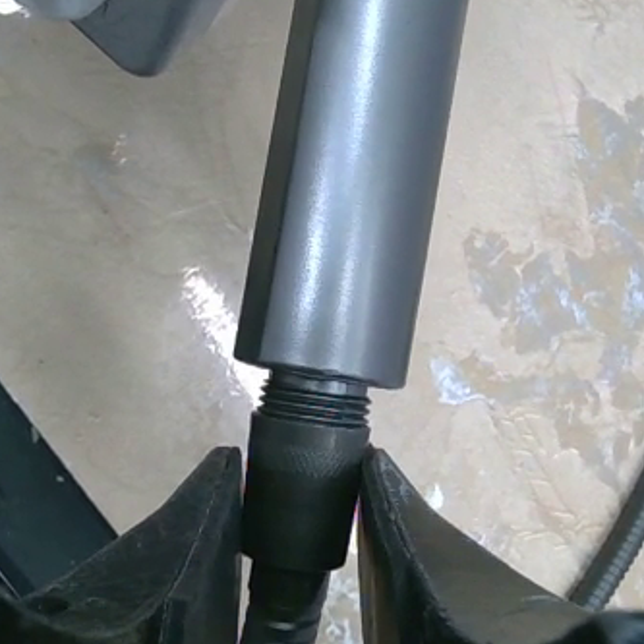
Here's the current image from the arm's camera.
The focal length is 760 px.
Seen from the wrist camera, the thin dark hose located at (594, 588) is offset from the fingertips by 127 mm right.
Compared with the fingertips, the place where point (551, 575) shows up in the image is lower.
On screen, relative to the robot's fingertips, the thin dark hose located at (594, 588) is lower.
